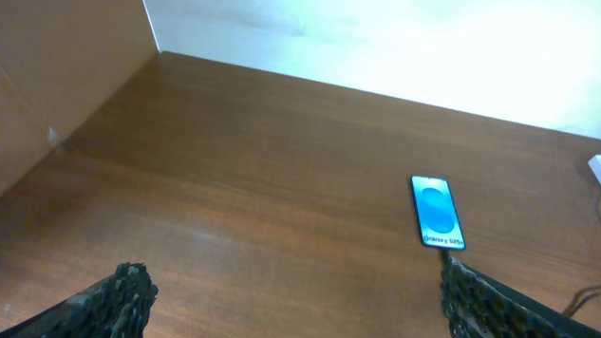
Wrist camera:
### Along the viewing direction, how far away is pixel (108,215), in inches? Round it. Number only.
20

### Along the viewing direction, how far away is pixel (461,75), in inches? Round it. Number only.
29

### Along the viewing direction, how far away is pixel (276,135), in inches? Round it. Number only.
27

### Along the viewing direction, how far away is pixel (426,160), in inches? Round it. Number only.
26

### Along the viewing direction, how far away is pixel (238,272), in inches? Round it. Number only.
18

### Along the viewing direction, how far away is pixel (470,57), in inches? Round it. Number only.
28

